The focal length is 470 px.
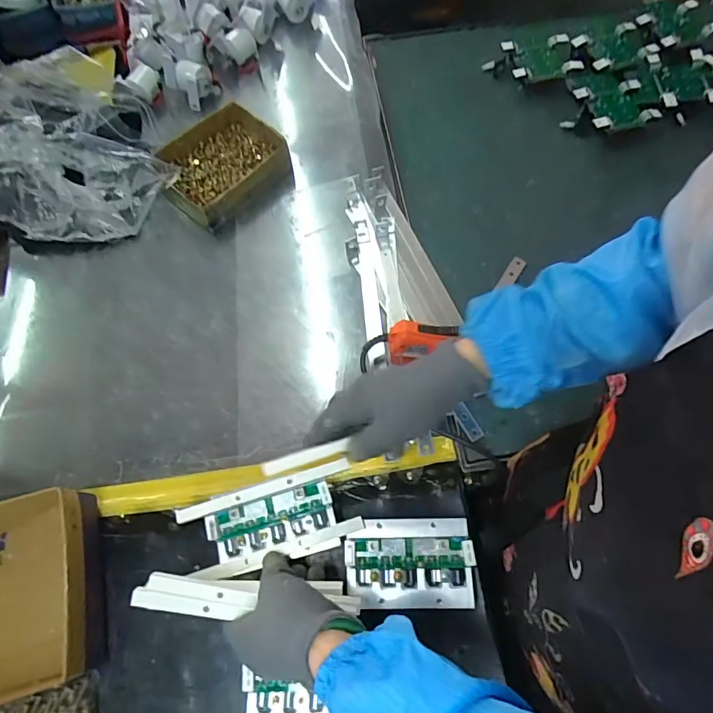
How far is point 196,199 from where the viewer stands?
0.67 metres

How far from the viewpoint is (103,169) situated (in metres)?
0.60

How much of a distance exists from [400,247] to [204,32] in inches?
20.39

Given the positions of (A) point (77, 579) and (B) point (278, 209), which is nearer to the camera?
(A) point (77, 579)

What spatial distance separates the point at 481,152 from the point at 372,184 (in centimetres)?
20.0

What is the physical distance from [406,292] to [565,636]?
41.8 cm

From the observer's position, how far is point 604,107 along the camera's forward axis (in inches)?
29.35

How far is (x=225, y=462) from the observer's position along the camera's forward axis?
0.55 m

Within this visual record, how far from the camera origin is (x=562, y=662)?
0.35 m

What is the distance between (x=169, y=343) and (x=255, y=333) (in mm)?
109

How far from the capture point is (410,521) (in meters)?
0.47

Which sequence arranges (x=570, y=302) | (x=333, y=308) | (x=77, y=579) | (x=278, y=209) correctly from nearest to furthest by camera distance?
1. (x=570, y=302)
2. (x=77, y=579)
3. (x=333, y=308)
4. (x=278, y=209)

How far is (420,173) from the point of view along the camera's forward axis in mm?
729

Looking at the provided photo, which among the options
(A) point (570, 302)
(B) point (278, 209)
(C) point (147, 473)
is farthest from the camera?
(B) point (278, 209)

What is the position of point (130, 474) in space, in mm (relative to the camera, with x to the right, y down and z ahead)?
(-266, 139, 545)

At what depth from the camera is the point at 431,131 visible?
762mm

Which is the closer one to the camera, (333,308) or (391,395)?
(391,395)

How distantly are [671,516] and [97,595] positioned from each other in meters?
0.51

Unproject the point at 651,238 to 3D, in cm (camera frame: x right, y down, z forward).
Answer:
(22.7, -9.1, 36.6)

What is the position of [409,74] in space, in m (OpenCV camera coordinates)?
(0.090, -0.481, 0.805)

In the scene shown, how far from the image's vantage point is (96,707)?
0.45 metres

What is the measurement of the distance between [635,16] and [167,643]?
1.17m
